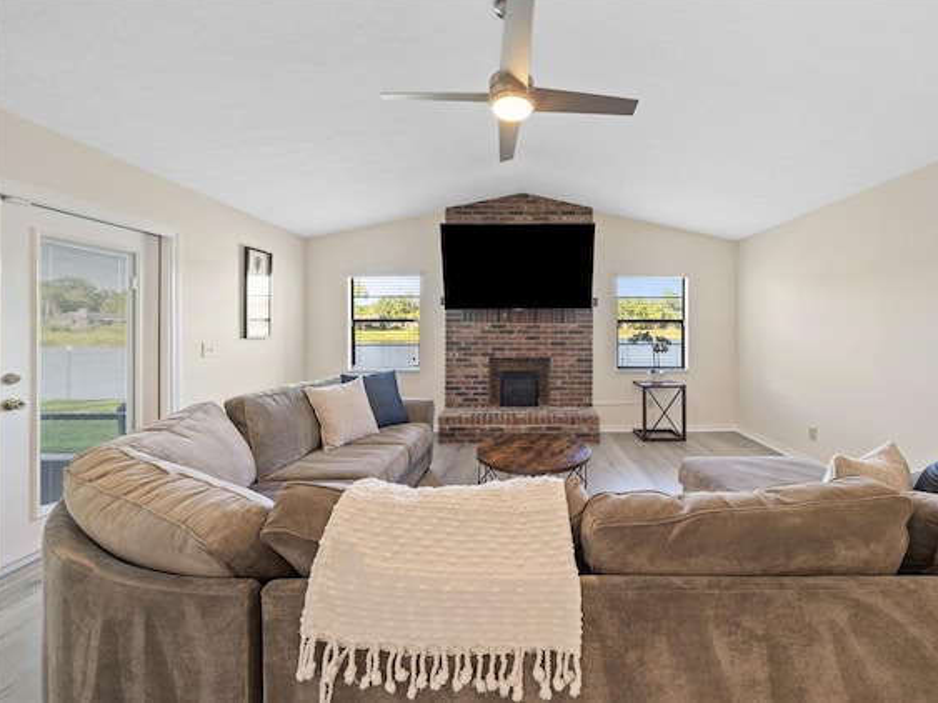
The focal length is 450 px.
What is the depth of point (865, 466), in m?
1.504
